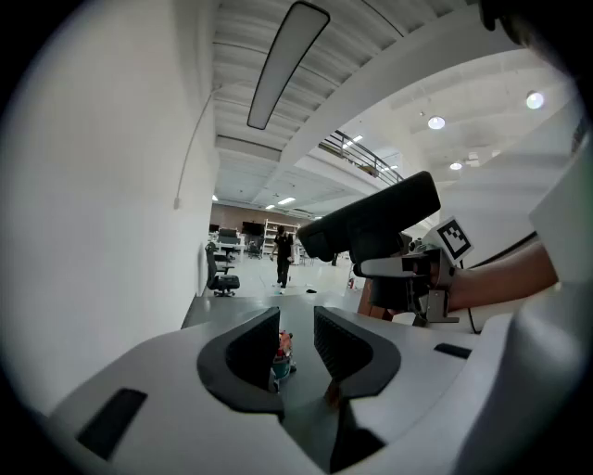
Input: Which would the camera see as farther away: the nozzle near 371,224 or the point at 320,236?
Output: The point at 320,236
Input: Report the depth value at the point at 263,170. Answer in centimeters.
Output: 303.2 centimeters
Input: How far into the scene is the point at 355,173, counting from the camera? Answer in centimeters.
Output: 271.4 centimeters
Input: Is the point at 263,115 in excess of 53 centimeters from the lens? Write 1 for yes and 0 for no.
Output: 1
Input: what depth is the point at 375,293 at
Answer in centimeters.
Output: 18.6 centimeters
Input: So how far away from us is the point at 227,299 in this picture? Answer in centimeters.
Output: 200.5 centimeters
